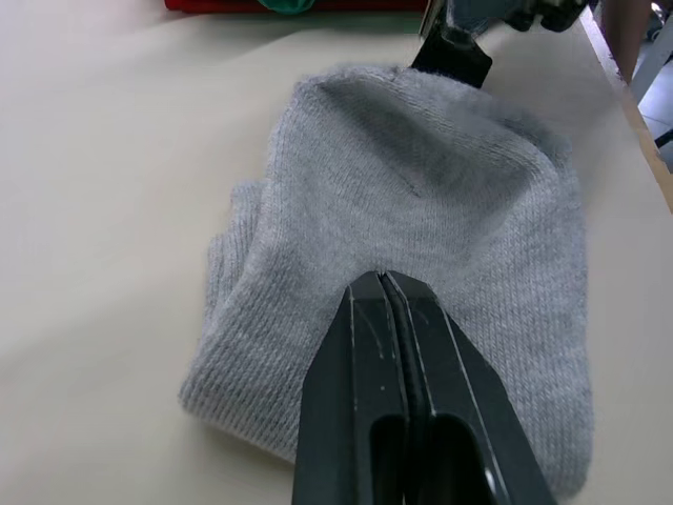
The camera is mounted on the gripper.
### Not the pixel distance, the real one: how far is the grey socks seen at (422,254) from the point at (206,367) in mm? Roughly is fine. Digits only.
61

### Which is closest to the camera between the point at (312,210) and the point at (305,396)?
point at (305,396)

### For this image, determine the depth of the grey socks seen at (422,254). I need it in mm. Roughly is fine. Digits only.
110

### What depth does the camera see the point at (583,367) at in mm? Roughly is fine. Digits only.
80

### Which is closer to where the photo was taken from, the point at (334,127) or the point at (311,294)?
point at (311,294)

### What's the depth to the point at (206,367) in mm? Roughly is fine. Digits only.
79

